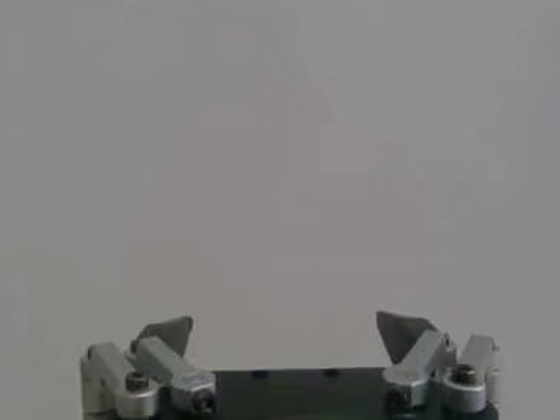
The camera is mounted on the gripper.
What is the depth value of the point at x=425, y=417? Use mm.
Roughly 146 mm.
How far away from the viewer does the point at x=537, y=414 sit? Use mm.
Roughly 406 mm.
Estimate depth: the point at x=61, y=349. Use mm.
Roughly 473 mm.
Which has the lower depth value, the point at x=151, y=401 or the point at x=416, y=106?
The point at x=151, y=401.
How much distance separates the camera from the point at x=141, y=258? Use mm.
Roughly 481 mm.
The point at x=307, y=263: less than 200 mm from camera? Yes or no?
No.
